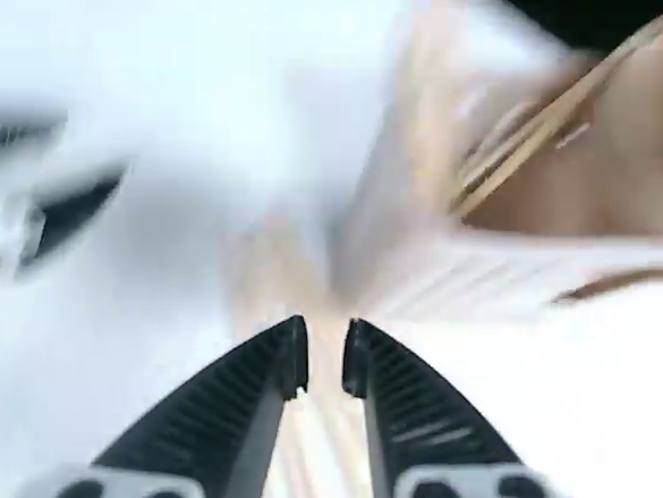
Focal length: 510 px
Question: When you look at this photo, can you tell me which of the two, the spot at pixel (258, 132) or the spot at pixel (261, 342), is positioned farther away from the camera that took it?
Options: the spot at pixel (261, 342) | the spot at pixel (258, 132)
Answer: the spot at pixel (258, 132)

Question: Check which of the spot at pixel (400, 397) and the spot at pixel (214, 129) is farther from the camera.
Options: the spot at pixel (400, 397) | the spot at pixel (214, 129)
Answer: the spot at pixel (214, 129)

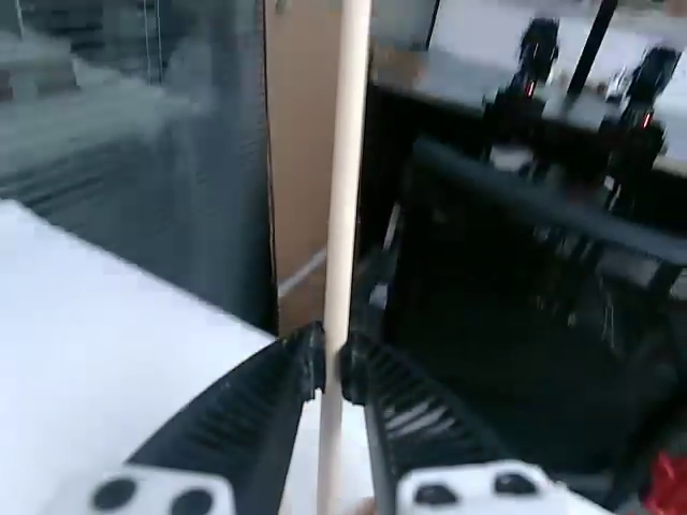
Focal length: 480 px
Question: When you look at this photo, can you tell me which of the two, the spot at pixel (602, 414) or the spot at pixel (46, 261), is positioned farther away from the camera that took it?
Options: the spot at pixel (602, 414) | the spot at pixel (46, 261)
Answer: the spot at pixel (602, 414)

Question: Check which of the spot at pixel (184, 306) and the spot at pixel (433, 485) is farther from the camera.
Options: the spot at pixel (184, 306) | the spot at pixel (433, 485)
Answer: the spot at pixel (184, 306)

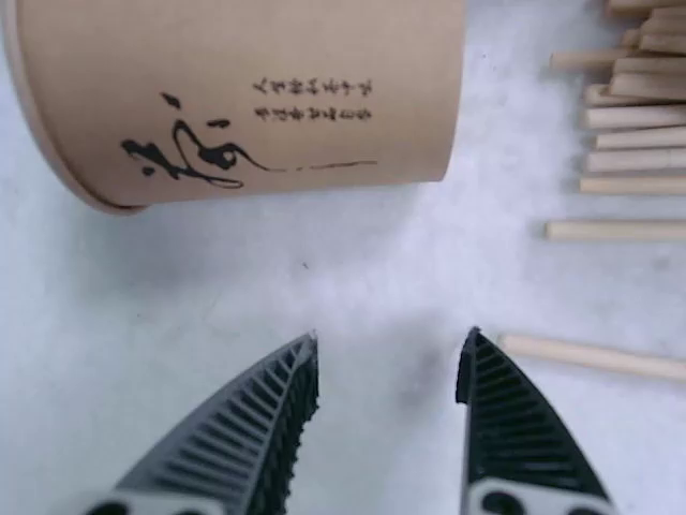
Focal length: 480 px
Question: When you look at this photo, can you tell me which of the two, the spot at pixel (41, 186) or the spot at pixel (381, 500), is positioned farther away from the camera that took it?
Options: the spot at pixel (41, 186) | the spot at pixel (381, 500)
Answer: the spot at pixel (41, 186)

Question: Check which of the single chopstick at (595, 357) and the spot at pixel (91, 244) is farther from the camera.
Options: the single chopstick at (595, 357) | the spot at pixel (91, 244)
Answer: the spot at pixel (91, 244)

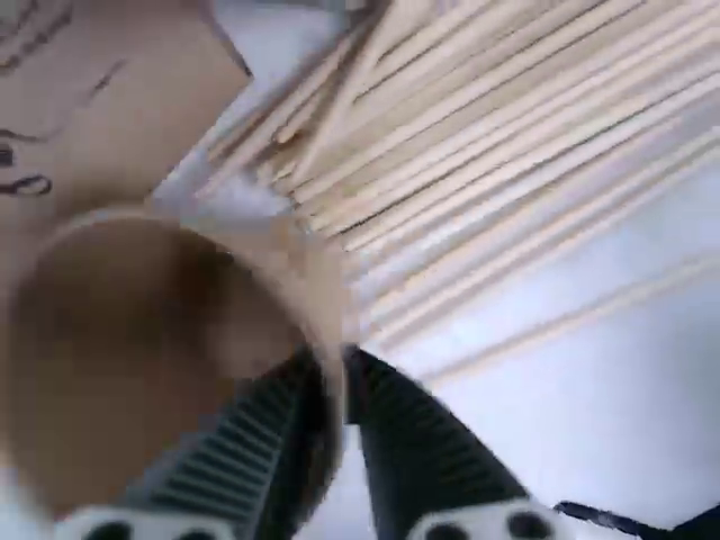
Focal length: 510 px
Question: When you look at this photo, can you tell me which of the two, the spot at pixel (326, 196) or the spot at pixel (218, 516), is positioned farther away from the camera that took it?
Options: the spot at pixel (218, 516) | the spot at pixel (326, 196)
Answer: the spot at pixel (326, 196)

